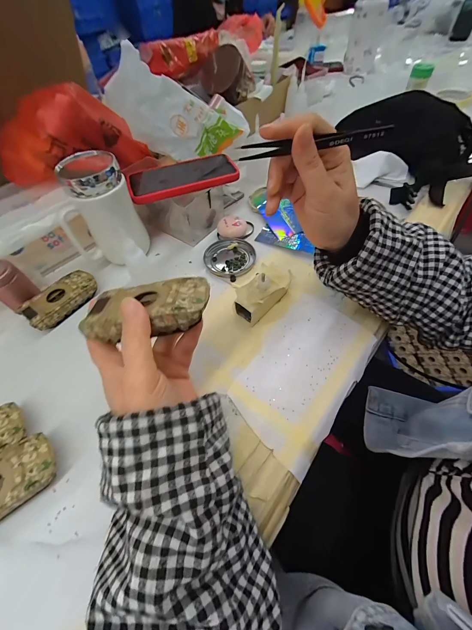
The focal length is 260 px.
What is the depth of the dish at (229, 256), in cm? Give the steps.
Edges: (203, 259), (255, 259)
True span across the view ≈ 8.2 cm
Span in the image = 255 − 203 = 52 px
Distance from the camera = focal length × true span / span in the image = 260 × 8.2 / 52 = 41.0 cm
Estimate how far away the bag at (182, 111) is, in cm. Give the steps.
Edges: (120, 58), (246, 136)
True span across the view ≈ 25.5 cm
Span in the image = √((246 − 120)² + (136 − 58)²) = 148 px
Distance from the camera = focal length × true span / span in the image = 260 × 25.5 / 148 = 44.8 cm
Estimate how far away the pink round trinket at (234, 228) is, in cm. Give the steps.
Edges: (216, 227), (248, 227)
True span across the view ≈ 5.3 cm
Span in the image = 248 − 216 = 32 px
Distance from the camera = focal length × true span / span in the image = 260 × 5.3 / 32 = 43.1 cm
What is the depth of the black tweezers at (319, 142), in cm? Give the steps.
Edges: (237, 150), (393, 128)
True span across the view ≈ 13.1 cm
Span in the image = √((393 − 237)² + (150 − 128)²) = 158 px
Distance from the camera = focal length × true span / span in the image = 260 × 13.1 / 158 = 21.6 cm
